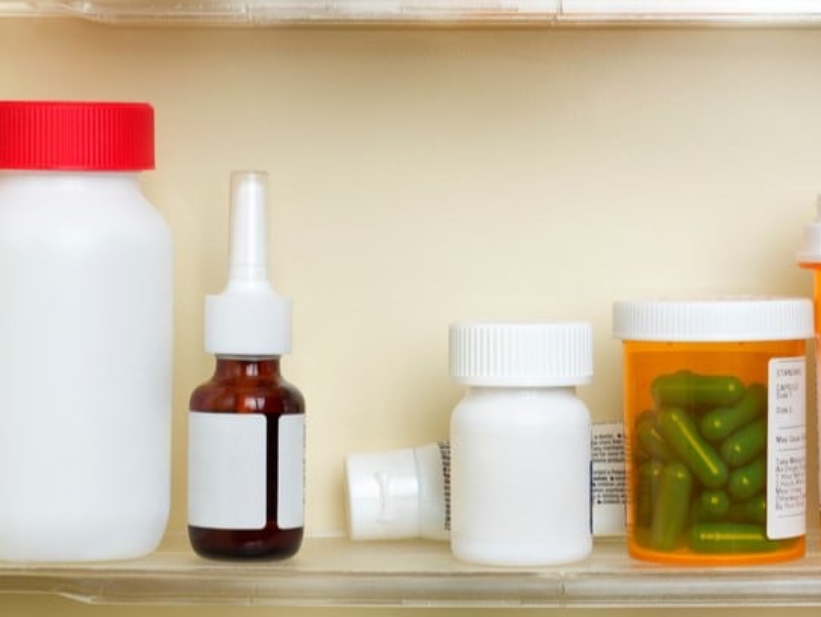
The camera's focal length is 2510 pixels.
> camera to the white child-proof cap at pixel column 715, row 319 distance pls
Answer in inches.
26.0 inches
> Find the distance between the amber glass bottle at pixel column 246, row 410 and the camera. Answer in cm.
66.4 centimeters
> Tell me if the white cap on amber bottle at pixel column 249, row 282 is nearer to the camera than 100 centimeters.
yes
